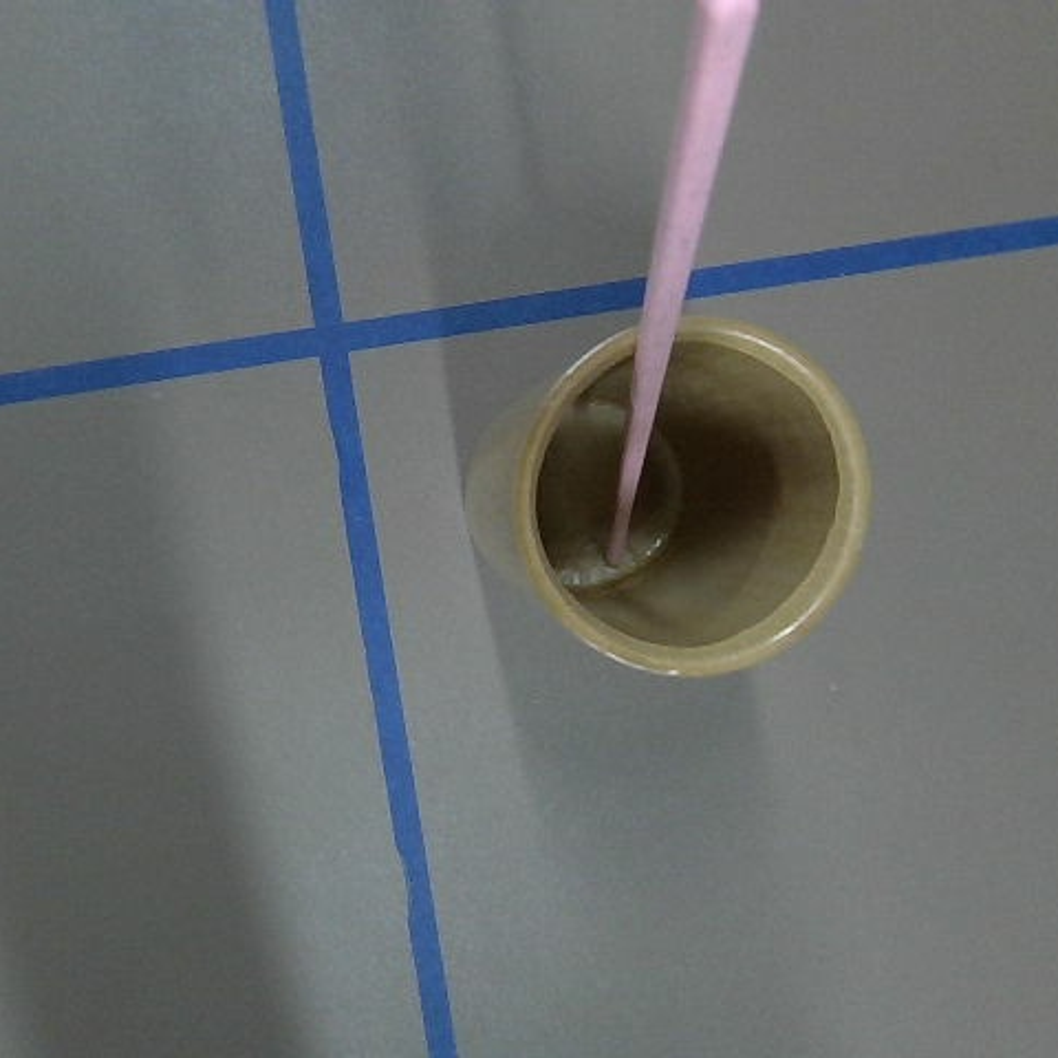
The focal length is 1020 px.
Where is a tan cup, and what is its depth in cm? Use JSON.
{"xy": [752, 516], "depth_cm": 28.7}
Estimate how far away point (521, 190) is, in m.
0.35
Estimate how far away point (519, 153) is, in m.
0.35
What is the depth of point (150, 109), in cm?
34.3
